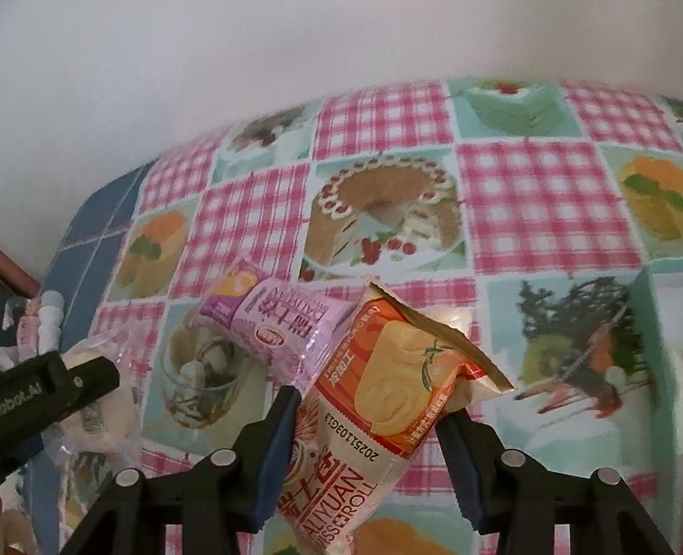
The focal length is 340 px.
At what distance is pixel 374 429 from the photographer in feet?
0.279

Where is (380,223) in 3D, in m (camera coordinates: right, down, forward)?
(0.026, -0.037, 0.229)

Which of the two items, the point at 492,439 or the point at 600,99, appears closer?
the point at 492,439

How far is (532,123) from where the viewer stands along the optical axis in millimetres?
229

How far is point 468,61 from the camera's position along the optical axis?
28.2 centimetres

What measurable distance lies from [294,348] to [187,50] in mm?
380

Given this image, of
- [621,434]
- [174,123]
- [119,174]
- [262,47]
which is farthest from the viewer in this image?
[119,174]

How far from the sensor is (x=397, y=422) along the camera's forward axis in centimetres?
8.3

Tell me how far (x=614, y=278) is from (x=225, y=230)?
11.67 inches

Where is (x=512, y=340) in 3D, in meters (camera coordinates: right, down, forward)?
(0.091, 0.033, 0.161)

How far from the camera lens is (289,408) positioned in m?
0.095

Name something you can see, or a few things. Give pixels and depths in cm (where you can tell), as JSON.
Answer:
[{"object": "purple snack packet", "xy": [276, 330], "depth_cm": 17.1}, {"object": "orange Swiss-roll packet", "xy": [375, 412], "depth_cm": 8.7}, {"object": "mint-green box", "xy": [659, 357]}]

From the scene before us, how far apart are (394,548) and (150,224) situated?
37.1cm

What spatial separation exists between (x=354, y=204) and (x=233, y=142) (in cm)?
18.1

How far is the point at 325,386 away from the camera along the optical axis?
9.6 centimetres

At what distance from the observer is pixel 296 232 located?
0.251m

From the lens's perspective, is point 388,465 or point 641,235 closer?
point 388,465

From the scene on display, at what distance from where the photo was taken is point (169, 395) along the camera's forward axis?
8.33 inches
